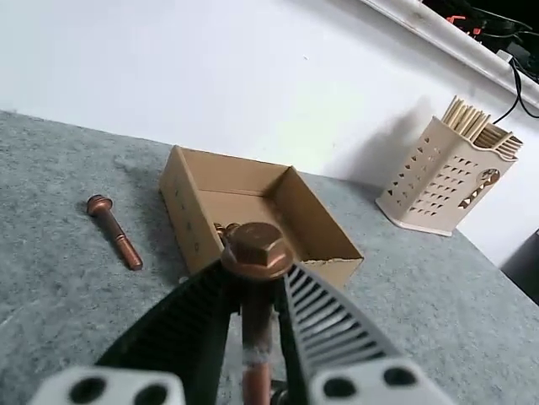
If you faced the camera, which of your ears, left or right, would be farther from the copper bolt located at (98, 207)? left
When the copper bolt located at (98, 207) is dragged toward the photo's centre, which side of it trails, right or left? left
